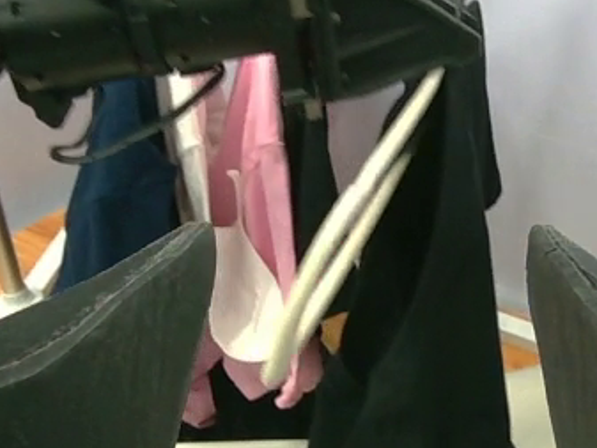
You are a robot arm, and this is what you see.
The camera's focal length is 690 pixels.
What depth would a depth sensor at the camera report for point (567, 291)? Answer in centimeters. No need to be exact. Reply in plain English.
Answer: Somewhere near 11 centimeters.
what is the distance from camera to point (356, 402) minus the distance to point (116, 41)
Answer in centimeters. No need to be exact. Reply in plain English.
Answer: The gap is 11 centimeters.
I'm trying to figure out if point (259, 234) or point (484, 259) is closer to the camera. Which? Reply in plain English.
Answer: It's point (484, 259).
